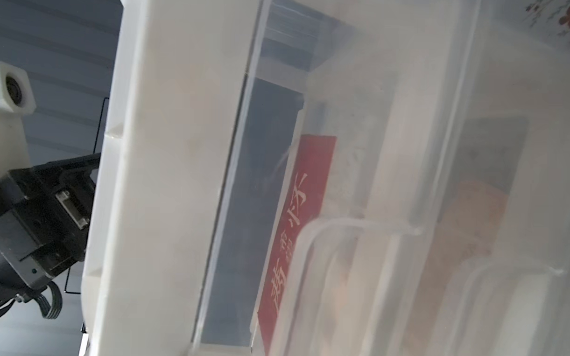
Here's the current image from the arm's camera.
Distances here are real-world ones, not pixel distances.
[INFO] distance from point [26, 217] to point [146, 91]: 16.4 cm
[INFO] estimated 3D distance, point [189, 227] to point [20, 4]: 73.3 cm
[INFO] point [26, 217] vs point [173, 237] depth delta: 9.8 cm
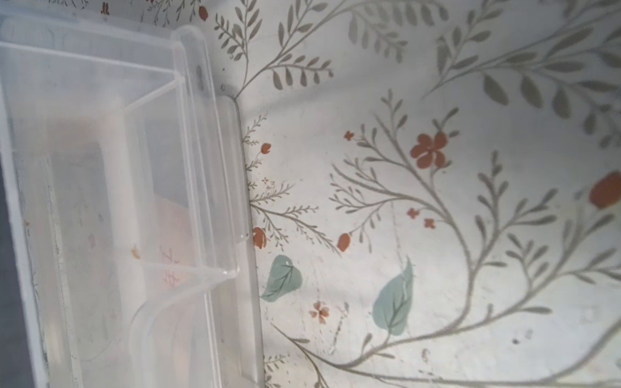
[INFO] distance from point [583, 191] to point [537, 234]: 1.6 cm
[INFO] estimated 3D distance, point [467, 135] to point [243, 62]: 11.5 cm
